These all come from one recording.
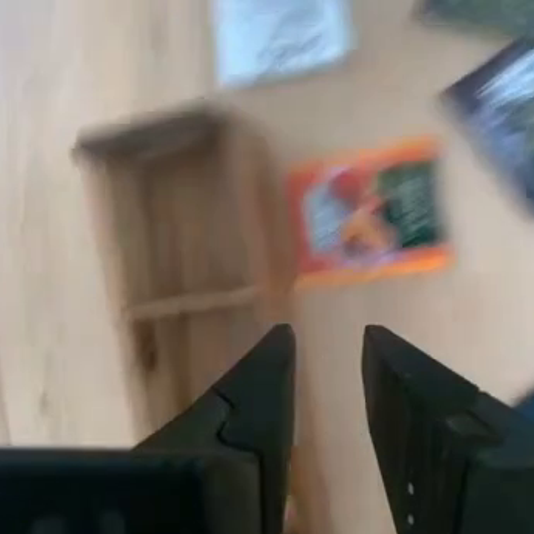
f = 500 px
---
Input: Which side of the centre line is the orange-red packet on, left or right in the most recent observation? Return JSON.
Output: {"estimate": "right"}
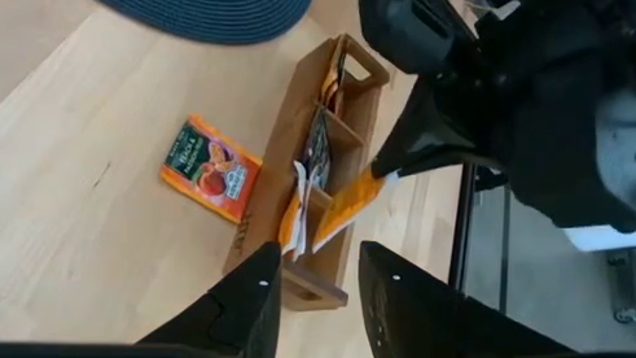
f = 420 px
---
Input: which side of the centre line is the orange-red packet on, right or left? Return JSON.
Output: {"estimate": "left"}
